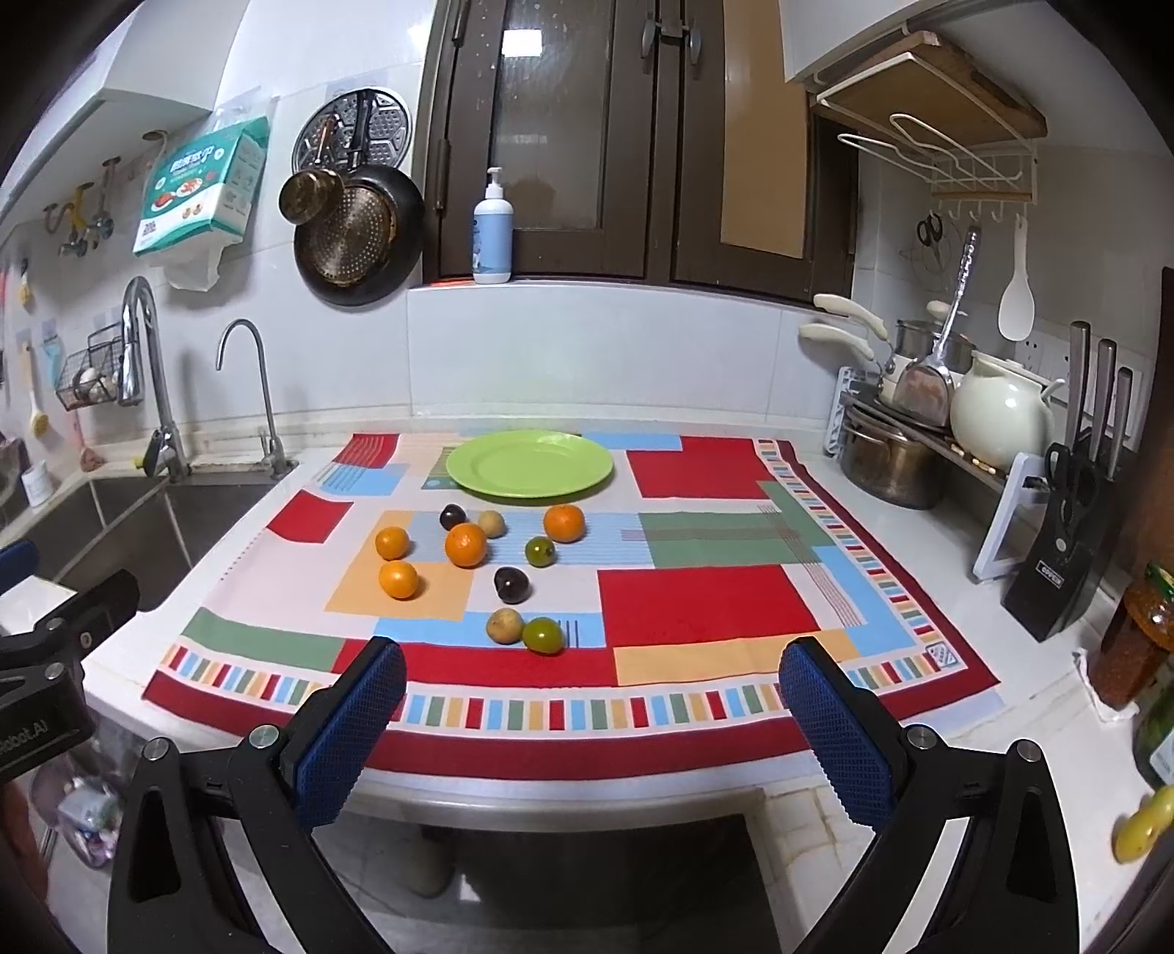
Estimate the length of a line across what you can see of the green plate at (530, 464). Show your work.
Actual size ≈ 21.9 cm
Opposite edges: (447, 464), (613, 464)
Size in the image = 613 - 447 = 166 px
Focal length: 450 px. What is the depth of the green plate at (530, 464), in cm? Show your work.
Depth = focal length · actual size / size in the image = 450 · 21.9 / 166 = 59.4 cm
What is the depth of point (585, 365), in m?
0.669
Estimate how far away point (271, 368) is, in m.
0.611
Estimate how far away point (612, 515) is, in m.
0.509
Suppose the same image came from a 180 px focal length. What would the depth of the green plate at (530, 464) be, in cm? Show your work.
Depth = focal length · actual size / size in the image = 180 · 21.9 / 166 = 23.7 cm
